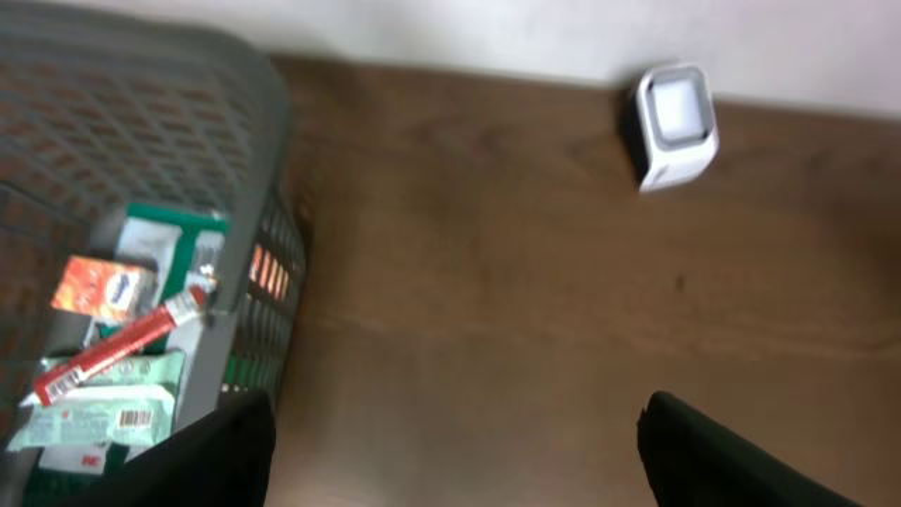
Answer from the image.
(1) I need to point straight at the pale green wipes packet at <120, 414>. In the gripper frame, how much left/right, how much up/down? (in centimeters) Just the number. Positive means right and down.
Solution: (-30.2, 23.9)
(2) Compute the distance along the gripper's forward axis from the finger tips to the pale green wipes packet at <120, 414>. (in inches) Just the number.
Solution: 9.1
